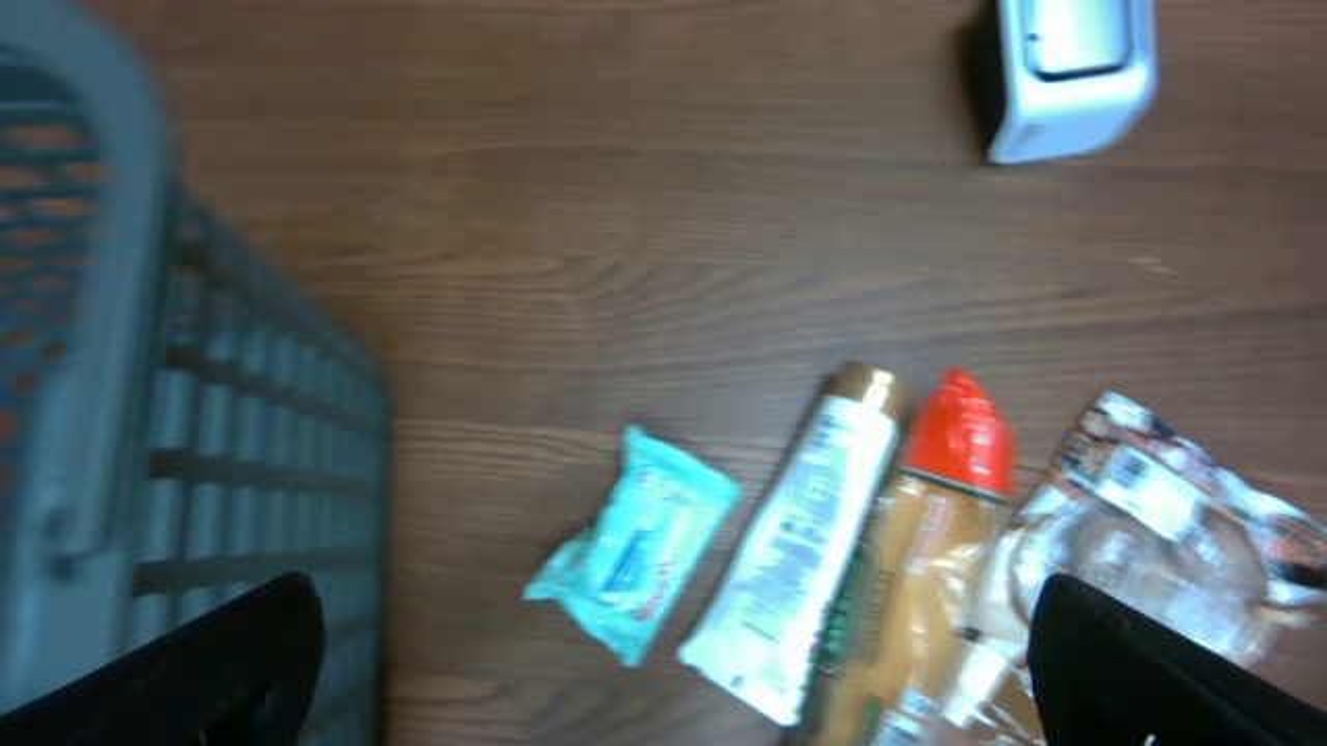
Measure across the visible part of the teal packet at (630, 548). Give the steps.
Physical size ~ 12.5 cm
Endpoints: (582, 627), (689, 455)
Size in the image = sqrt((689 - 582)**2 + (627 - 455)**2) = 203 px
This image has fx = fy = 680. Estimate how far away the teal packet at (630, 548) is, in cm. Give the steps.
Distance from the camera = focal length * physical size / size in the image = 680 * 12.5 / 203 = 41.9 cm
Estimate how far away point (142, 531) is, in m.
0.20
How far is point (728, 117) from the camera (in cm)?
50.3
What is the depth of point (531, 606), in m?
0.43
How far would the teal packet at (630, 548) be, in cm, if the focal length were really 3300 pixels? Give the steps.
Distance from the camera = focal length * physical size / size in the image = 3300 * 12.5 / 203 = 203.2 cm
